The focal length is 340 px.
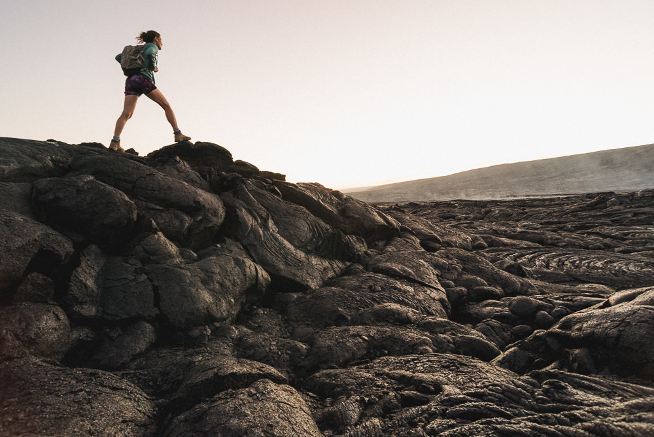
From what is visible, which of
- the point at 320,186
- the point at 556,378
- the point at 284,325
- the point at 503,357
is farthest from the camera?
the point at 320,186

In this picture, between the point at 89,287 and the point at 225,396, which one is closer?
the point at 225,396

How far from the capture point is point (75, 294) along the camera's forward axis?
138 inches

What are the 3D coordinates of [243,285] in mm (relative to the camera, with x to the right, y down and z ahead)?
(-1148, 923, 4672)

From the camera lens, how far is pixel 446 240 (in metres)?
9.05

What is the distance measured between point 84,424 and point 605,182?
3095 centimetres

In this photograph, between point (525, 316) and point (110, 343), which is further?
point (525, 316)

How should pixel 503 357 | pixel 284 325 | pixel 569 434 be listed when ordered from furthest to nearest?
pixel 284 325
pixel 503 357
pixel 569 434

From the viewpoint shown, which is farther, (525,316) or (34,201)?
(525,316)

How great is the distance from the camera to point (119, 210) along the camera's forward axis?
165 inches

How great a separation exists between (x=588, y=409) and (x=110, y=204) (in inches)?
206

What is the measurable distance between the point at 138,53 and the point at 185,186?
341cm

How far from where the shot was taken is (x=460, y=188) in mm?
31922

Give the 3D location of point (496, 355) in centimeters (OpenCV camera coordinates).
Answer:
(202, 164, 406)

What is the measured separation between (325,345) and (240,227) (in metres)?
2.44

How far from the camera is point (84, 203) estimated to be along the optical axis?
13.2 ft

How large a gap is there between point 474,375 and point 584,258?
21.6 feet

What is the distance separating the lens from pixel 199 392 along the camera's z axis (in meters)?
2.93

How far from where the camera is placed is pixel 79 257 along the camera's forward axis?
150 inches

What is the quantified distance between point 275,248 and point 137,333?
7.94 feet

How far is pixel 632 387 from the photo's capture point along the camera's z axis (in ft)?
9.41

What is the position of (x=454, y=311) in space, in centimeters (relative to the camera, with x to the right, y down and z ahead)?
(218, 159, 582)

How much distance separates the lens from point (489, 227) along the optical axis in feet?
39.4
